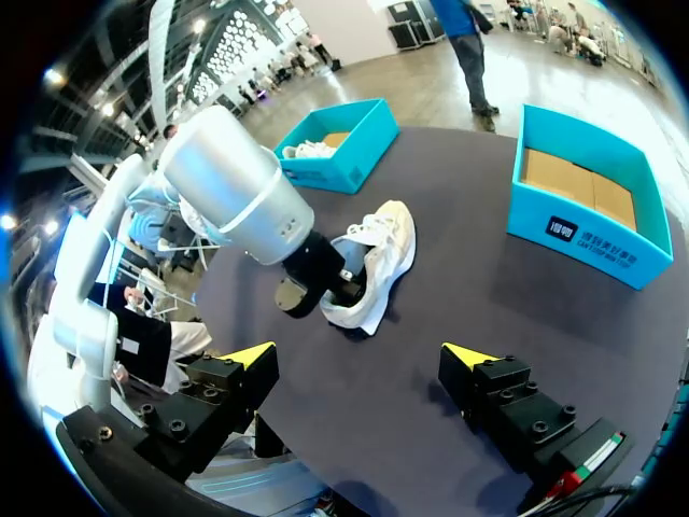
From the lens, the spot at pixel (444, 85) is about 209.5 centimeters away.
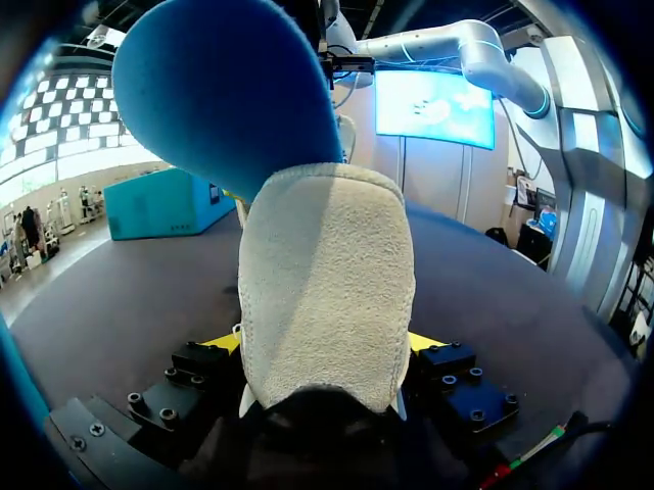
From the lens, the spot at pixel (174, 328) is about 14.9 centimeters away.
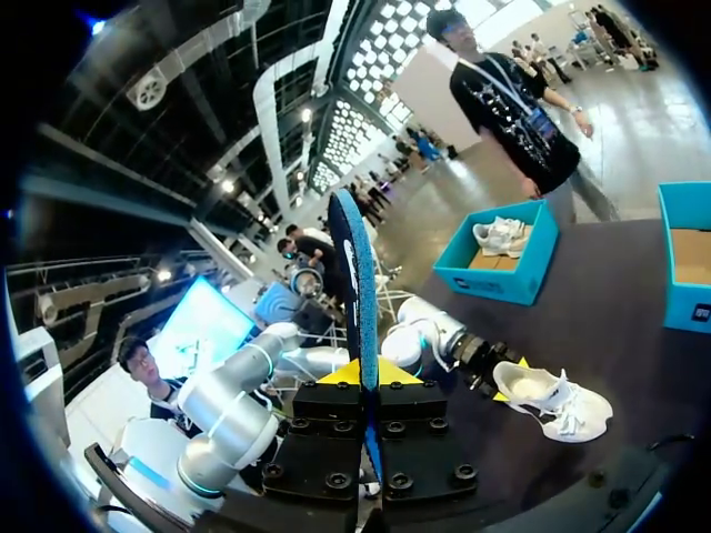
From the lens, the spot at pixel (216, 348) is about 155.7 centimeters away.
